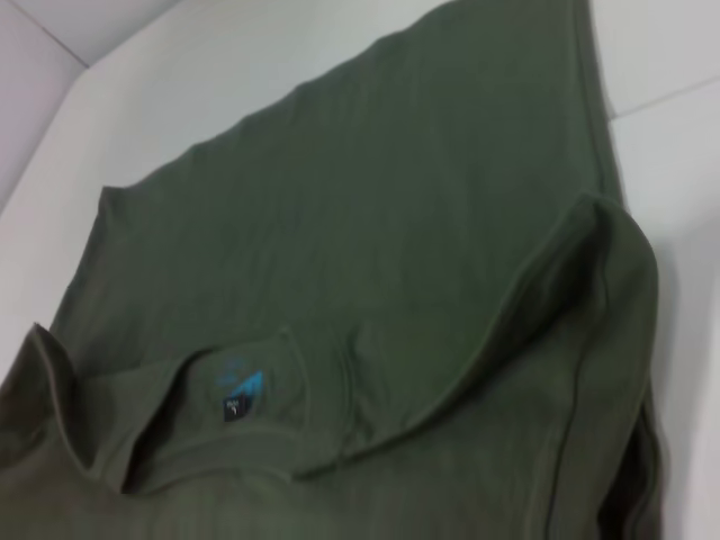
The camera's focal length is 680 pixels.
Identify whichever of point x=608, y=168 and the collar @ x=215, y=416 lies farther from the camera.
It would be the collar @ x=215, y=416.
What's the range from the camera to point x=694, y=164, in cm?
It's about 30.4 cm away.
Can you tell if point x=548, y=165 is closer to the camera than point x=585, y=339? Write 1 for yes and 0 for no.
0
